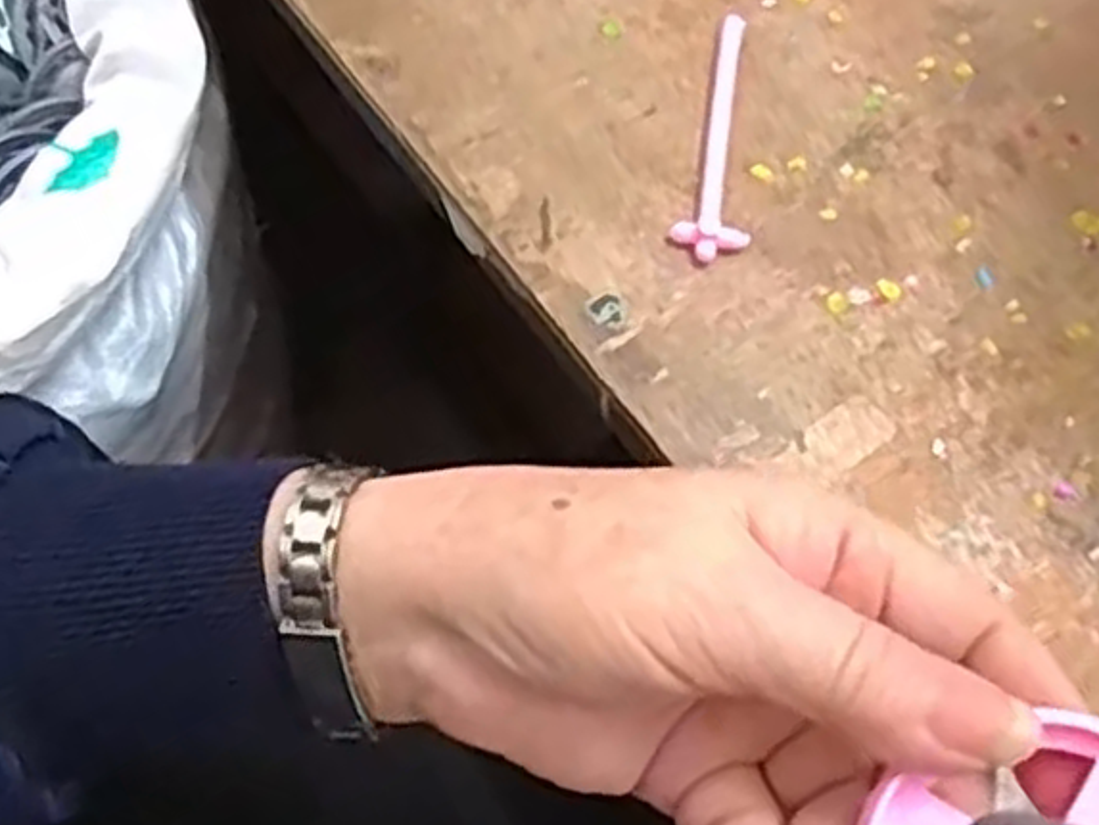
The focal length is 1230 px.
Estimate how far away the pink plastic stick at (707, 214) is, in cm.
36.4
